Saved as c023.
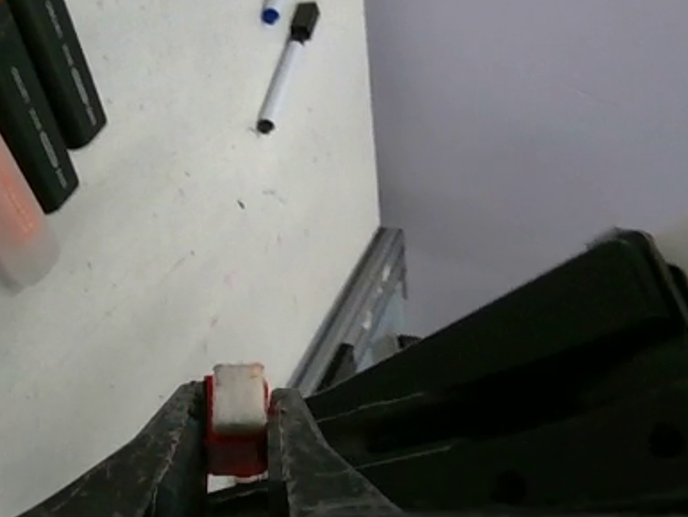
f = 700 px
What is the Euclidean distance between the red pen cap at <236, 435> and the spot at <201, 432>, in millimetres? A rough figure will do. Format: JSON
{"answer_mm": 6}

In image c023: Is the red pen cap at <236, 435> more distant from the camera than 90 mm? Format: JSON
{"answer": true}

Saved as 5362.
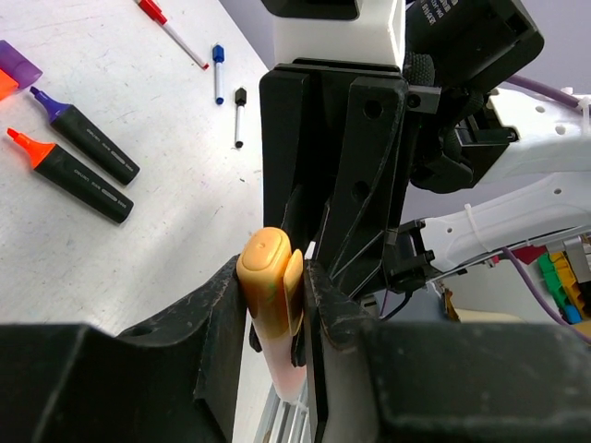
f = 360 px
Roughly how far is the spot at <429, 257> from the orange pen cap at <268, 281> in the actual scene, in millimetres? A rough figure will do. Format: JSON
{"answer_mm": 397}

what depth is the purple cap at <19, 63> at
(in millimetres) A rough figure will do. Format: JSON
{"answer_mm": 272}

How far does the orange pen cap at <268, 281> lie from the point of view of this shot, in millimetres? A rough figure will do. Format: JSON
{"answer_mm": 115}

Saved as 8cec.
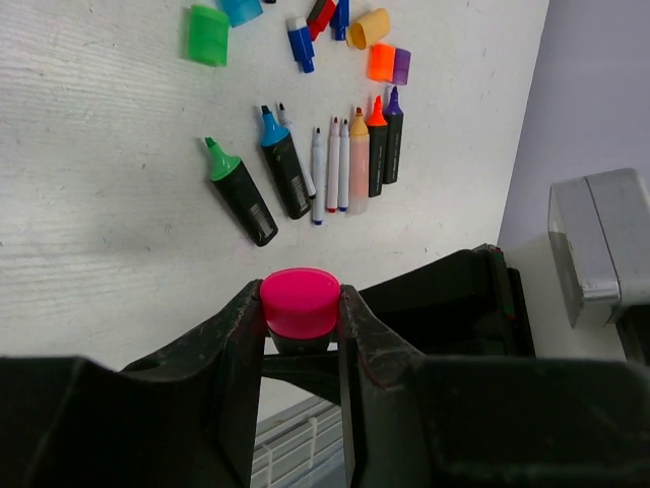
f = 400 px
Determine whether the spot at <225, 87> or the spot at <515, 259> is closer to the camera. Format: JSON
{"answer": "spot at <515, 259>"}

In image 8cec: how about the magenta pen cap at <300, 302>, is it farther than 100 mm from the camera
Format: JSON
{"answer": true}

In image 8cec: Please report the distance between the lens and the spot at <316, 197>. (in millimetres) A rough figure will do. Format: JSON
{"answer_mm": 372}

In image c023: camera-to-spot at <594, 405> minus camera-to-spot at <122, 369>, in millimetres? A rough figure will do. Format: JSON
{"answer_mm": -148}

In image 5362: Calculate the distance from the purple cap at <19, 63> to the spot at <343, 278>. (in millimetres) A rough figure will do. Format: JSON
{"answer_mm": 290}

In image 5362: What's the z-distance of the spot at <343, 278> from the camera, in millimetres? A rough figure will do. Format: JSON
{"answer_mm": 181}

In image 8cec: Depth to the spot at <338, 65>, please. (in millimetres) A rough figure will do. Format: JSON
{"answer_mm": 352}

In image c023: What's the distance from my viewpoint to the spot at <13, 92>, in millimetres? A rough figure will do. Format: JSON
{"answer_mm": 223}

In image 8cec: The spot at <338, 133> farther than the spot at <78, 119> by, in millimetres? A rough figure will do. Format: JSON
{"answer_mm": 145}

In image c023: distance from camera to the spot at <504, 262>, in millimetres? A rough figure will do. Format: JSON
{"answer_mm": 764}

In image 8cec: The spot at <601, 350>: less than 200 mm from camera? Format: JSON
{"answer": true}

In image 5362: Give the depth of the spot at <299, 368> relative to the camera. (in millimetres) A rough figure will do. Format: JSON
{"answer_mm": 169}

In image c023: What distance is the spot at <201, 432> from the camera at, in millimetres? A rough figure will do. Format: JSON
{"answer_mm": 119}

